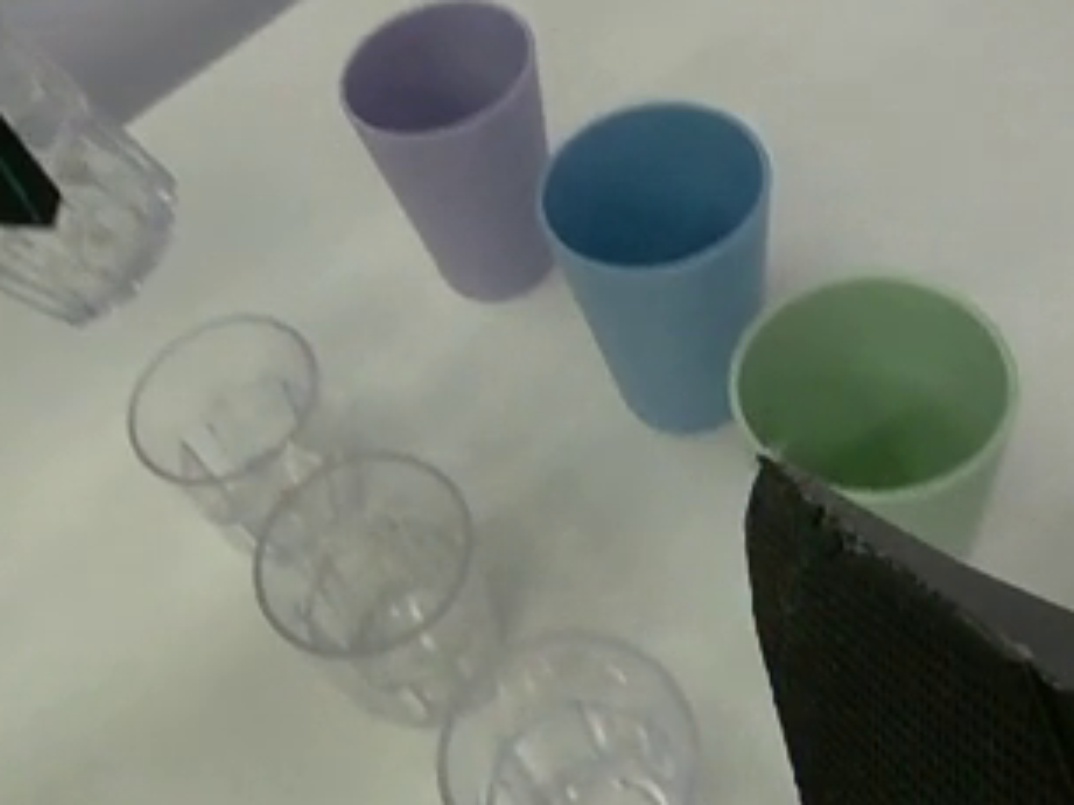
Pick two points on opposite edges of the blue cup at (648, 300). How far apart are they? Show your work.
True span ≈ 13.4 cm
Edge pixels: (642, 416), (660, 102)
Span in pixels = √((660 - 642)² + (416 - 102)²) = 315 px
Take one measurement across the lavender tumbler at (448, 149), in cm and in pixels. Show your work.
True span ≈ 13.8 cm
Edge pixels: (428, 4), (468, 295)
Span in pixels = √((468 - 428)² + (295 - 4)²) = 294 px
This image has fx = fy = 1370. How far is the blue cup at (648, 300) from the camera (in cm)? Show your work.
Depth = focal length × true span / span in pixels = 1370 × 13.4 / 315 = 58.3 cm
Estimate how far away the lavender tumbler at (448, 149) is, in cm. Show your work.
Depth = focal length × true span / span in pixels = 1370 × 13.8 / 294 = 64.3 cm
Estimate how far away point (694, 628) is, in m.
0.534
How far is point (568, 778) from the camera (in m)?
0.508
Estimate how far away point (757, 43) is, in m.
0.723
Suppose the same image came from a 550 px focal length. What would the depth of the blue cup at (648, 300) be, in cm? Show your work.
Depth = focal length × true span / span in pixels = 550 × 13.4 / 315 = 23.4 cm
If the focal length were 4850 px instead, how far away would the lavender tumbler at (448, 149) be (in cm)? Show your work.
Depth = focal length × true span / span in pixels = 4850 × 13.8 / 294 = 227.7 cm
